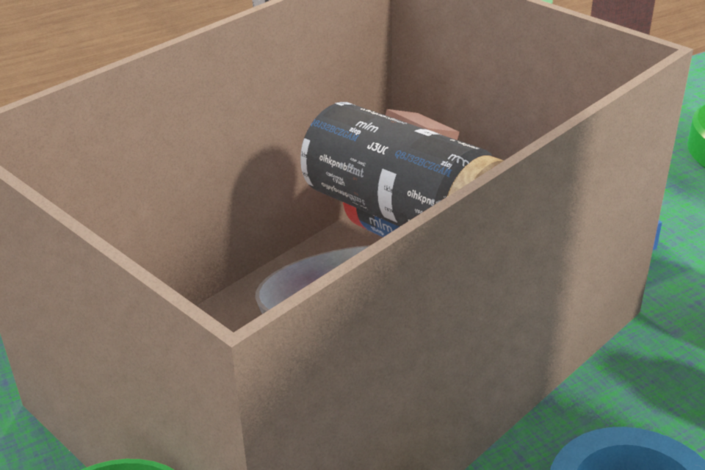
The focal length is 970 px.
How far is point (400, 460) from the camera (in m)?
0.557
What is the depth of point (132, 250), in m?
0.689
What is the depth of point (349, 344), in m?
0.468
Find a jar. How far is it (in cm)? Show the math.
Pixel: (385, 162)
Edge pixels: (380, 217), (411, 125)
Apparent size = √((411 - 380)² + (217 - 125)²) = 97 px
Real size ≈ 6.4 cm
Depth = focal length × real size / apparent size = 970 × 6.4 / 97 = 64.0 cm
